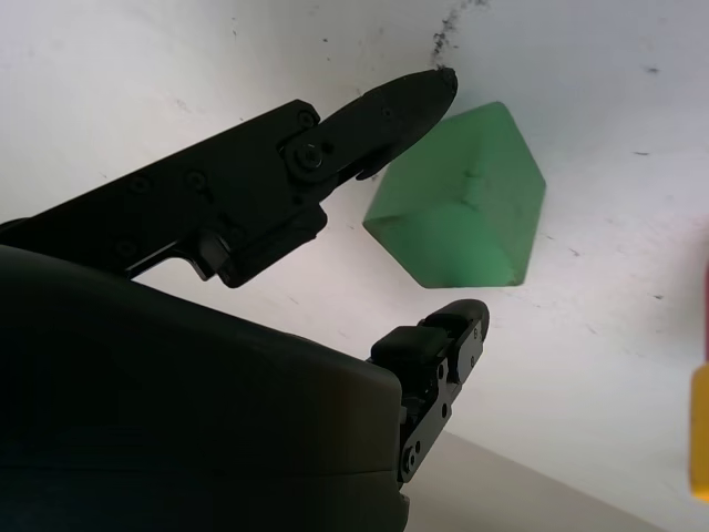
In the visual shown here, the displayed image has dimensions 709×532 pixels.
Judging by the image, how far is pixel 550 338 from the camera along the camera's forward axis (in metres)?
0.292

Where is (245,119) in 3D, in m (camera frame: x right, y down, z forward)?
(-0.060, -0.075, 0.219)

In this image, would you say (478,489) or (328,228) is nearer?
(328,228)

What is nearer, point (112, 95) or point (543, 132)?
point (543, 132)

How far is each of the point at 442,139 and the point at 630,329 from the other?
17.0 centimetres

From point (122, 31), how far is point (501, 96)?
0.175 metres

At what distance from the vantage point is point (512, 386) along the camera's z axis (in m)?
0.400

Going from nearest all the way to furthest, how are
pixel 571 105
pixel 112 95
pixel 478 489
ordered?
pixel 571 105 → pixel 112 95 → pixel 478 489

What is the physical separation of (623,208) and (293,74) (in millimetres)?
147

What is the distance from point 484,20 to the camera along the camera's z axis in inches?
5.27

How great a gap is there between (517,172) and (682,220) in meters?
0.071

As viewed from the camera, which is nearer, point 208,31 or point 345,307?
point 208,31

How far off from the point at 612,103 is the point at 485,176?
0.048 metres

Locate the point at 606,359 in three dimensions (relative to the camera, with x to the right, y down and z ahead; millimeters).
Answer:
(161, 61, 287)

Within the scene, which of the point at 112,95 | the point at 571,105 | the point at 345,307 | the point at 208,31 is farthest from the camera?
the point at 345,307

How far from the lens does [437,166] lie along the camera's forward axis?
0.506 feet

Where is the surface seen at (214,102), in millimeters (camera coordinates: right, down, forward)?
(-75, -82, 217)

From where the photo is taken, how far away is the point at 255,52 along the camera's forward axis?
0.592 feet

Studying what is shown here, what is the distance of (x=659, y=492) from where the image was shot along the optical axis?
20.15 inches

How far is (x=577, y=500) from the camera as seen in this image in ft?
2.336

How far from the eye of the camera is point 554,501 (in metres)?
0.754

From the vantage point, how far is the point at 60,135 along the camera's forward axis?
12.29 inches

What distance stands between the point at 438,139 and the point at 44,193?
0.423m
